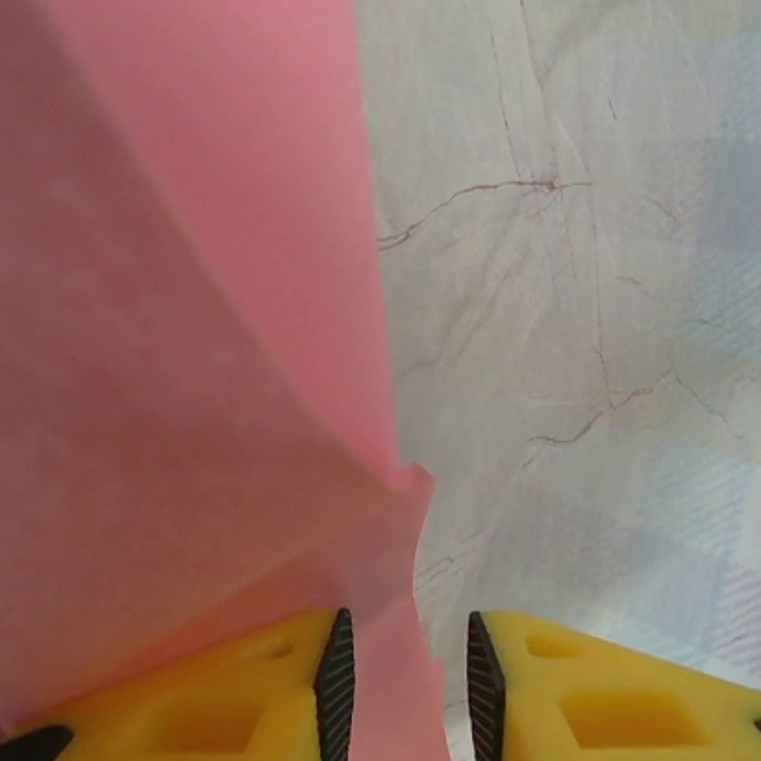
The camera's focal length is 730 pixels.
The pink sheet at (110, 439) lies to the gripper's left.
